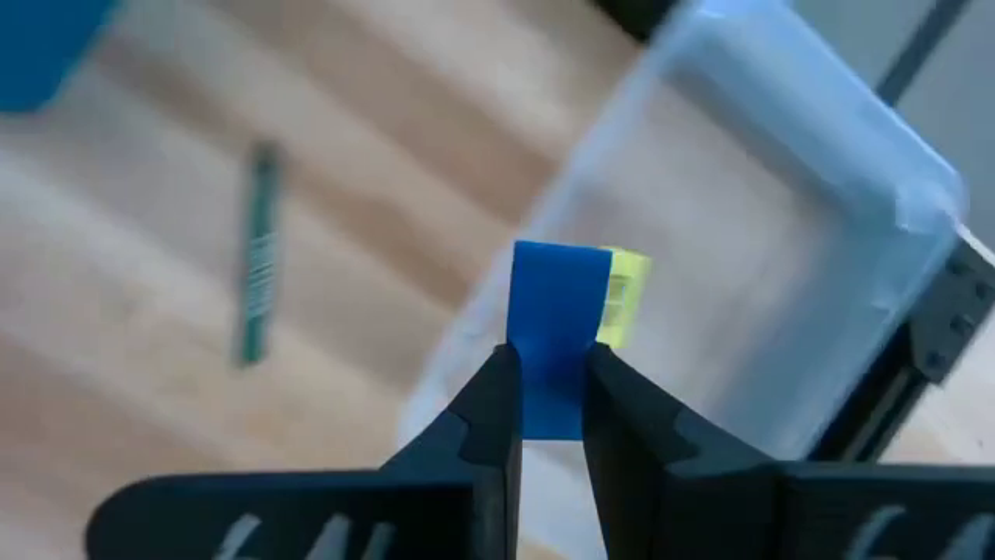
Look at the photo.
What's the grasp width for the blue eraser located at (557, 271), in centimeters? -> 1.7
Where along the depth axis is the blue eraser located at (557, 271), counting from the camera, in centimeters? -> 9.8
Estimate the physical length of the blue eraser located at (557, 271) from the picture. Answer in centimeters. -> 4.1
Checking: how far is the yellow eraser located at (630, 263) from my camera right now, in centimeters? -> 22.1
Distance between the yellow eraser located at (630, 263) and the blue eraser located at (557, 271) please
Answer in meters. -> 0.131
